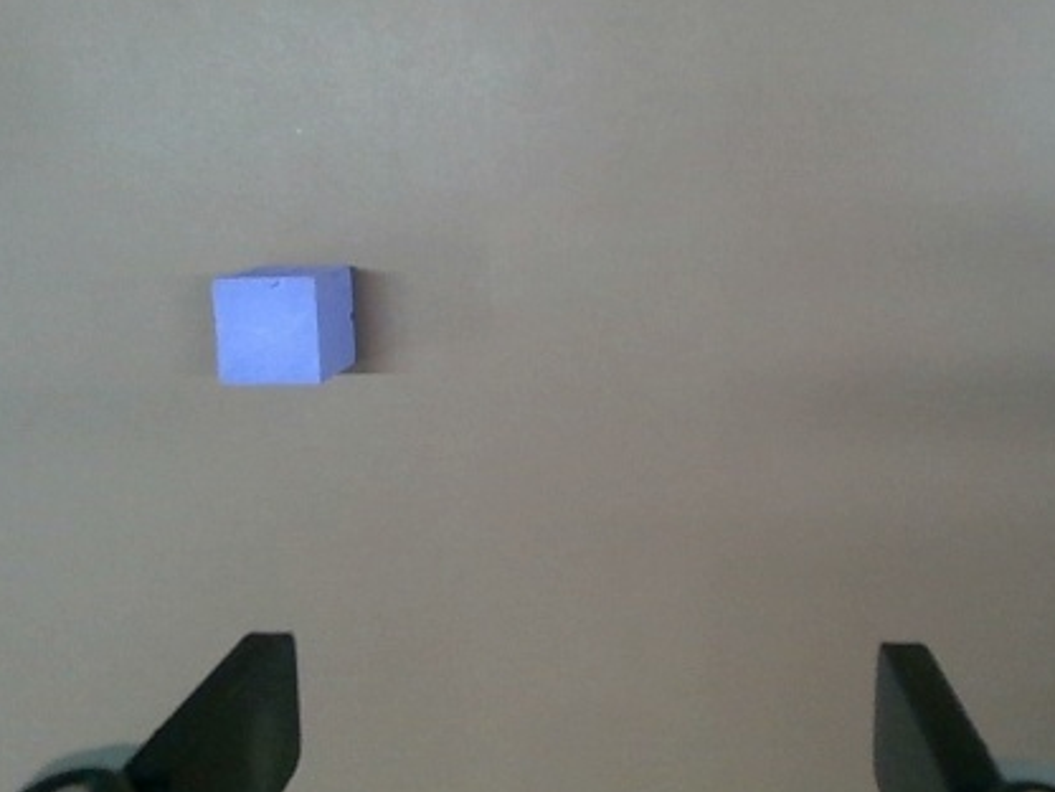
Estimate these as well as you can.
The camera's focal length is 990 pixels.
Give the pixel coordinates of a loose purple cube. x=287, y=326
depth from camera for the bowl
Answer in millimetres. I don't see any bowl in this image.
